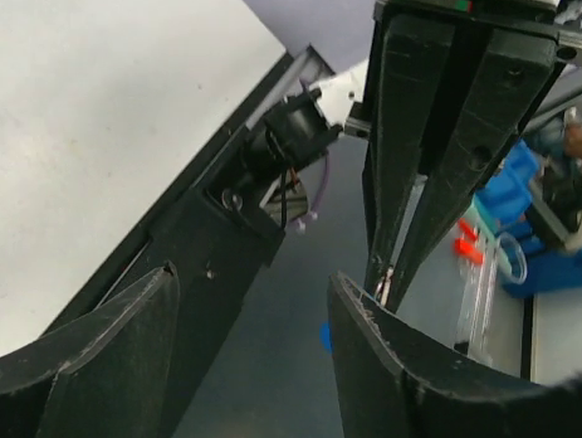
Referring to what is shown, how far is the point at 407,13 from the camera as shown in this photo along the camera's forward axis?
179 mm

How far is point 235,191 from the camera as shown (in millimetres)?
619

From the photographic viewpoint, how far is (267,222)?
647 mm

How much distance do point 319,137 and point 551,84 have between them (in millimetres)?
385

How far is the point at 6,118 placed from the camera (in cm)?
47.3

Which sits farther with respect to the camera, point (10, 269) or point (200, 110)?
point (200, 110)

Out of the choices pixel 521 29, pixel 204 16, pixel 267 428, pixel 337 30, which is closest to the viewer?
pixel 521 29

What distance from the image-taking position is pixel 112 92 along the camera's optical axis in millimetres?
566

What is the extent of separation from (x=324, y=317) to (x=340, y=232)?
0.475ft

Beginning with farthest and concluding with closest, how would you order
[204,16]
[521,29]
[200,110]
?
[204,16]
[200,110]
[521,29]

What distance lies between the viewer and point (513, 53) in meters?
0.164

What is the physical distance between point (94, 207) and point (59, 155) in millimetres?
64

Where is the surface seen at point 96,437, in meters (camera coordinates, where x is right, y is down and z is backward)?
(-0.033, 0.037, -0.081)

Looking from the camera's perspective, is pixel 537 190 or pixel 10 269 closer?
pixel 10 269

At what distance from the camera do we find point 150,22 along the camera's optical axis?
644 mm

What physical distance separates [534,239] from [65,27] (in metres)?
1.752

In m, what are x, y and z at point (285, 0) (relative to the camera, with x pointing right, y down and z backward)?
(-0.009, -0.361, -0.820)

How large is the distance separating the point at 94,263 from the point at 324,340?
12.62 inches

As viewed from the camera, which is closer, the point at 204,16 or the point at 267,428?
the point at 267,428

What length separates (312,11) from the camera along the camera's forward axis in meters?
0.816

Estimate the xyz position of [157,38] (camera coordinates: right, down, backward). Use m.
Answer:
(-0.175, -0.237, -0.642)

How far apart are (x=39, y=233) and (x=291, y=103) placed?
0.976ft

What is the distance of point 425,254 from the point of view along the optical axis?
0.208 m
